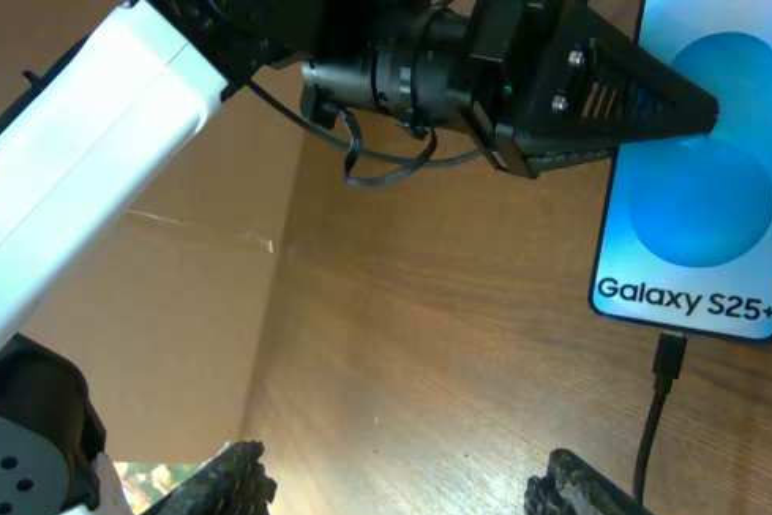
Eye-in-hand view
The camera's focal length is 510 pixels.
Q1. Is 86 mm more than the distance from the fingertips to the phone? Write 1 for yes and 0 for no.
A1. 0

